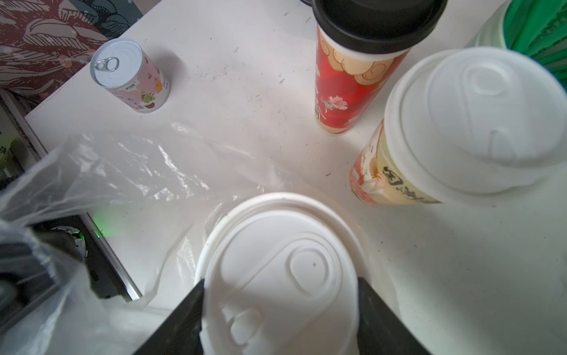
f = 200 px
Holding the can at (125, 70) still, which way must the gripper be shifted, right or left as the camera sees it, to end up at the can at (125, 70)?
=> left
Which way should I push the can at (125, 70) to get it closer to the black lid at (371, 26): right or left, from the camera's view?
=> right
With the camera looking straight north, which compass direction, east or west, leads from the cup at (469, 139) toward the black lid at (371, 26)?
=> west
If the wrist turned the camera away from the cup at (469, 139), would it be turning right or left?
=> left
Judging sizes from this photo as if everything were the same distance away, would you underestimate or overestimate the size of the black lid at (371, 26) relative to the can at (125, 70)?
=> overestimate
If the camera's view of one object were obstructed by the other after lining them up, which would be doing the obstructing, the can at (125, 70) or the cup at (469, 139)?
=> the cup
